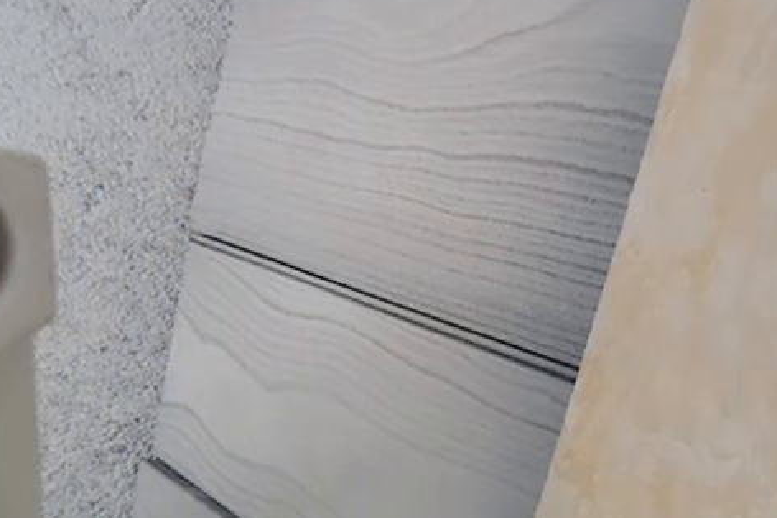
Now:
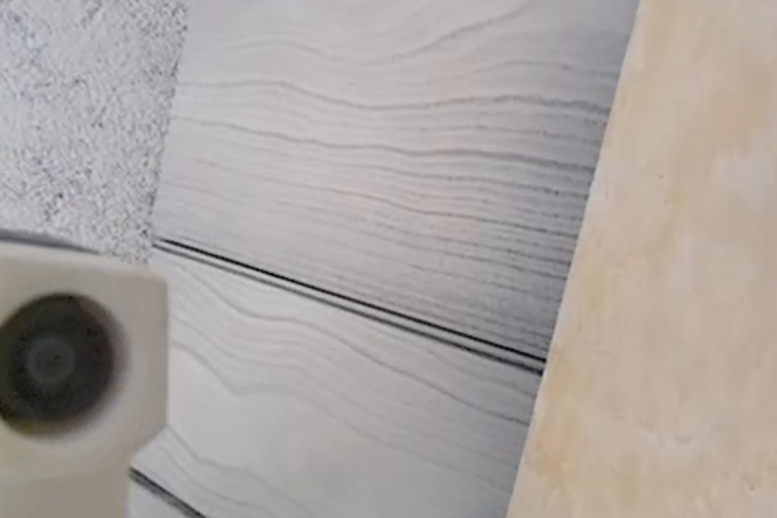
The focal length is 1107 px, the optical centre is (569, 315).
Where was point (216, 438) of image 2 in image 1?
[244, 432]
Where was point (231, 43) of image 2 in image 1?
[275, 40]
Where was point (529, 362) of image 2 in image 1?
[562, 370]
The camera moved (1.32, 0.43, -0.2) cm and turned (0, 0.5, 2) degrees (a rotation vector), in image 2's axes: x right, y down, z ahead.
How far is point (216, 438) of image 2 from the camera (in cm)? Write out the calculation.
Match in image 1: (244, 432)
Lens distortion: small, but non-square pixels can throw off triangulation
Estimated depth ≈ 65.8 cm
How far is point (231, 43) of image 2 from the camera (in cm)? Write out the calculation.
Match in image 1: (275, 40)
Lens distortion: small, but non-square pixels can throw off triangulation
Estimated depth ≈ 58.7 cm
